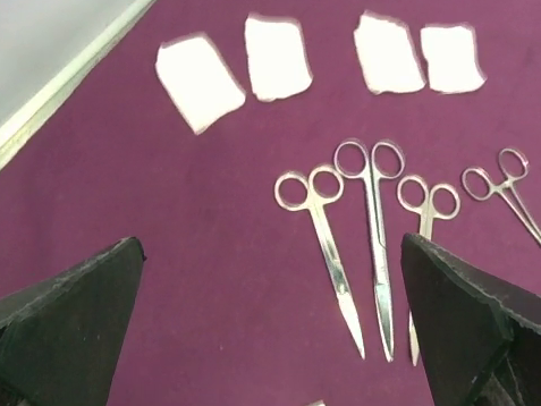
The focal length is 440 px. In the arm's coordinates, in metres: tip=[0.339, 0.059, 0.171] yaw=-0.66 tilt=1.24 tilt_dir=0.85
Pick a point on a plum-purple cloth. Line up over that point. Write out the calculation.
Plum-purple cloth: at (237, 341)
Going straight down, the gripper lands at: (240, 298)
Error right in the image ≈ -0.001 m
Error up in the image ≈ -0.028 m
Image right, in the arm's axes = (cos(yaw), sin(yaw)) = (cos(-0.66), sin(-0.66)) = (0.790, -0.613)
Image up, in the arm's axes = (-sin(yaw), cos(yaw)) = (0.613, 0.790)
Move = error right × image right + error up × image up = -0.001 × (0.790, -0.613) + (-0.028) × (0.613, 0.790) = (-0.018, -0.022) m
New position = tip + move = (0.339, 0.059) + (-0.018, -0.022) = (0.321, 0.037) m
Length of the move = √((-0.018)² + (-0.022)²) = 0.028 m
Already lined up (within 0.02 m)? 0.028 ≥ 0.02, so no
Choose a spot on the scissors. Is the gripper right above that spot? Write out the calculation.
Scissors: at (315, 201)
Going straight down, the gripper lands at: (240, 298)
Error right in the image ≈ 0.051 m
Error up in the image ≈ 0.070 m
Image right, in the arm's axes = (cos(yaw), sin(yaw)) = (cos(-0.66), sin(-0.66)) = (0.790, -0.613)
Image up, in the arm's axes = (-sin(yaw), cos(yaw)) = (0.613, 0.790)
Move = error right × image right + error up × image up = 0.051 × (0.790, -0.613) + 0.070 × (0.613, 0.790) = (0.083, 0.024) m
New position = tip + move = (0.339, 0.059) + (0.083, 0.024) = (0.422, 0.083) m
Length of the move = √(0.083² + 0.024²) = 0.086 m
Lined up (within 0.02 m)? 0.086 ≥ 0.02, so no
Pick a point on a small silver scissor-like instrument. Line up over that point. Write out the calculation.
Small silver scissor-like instrument: at (427, 209)
Going straight down, the gripper lands at: (240, 298)
Error right in the image ≈ 0.139 m
Error up in the image ≈ 0.069 m
Image right, in the arm's axes = (cos(yaw), sin(yaw)) = (cos(-0.66), sin(-0.66)) = (0.790, -0.613)
Image up, in the arm's axes = (-sin(yaw), cos(yaw)) = (0.613, 0.790)
Move = error right × image right + error up × image up = 0.139 × (0.790, -0.613) + 0.069 × (0.613, 0.790) = (0.152, -0.031) m
New position = tip + move = (0.339, 0.059) + (0.152, -0.031) = (0.491, 0.028) m
Length of the move = √(0.152² + (-0.031)²) = 0.155 m
Already lined up (within 0.02 m)? 0.155 ≥ 0.02, so no
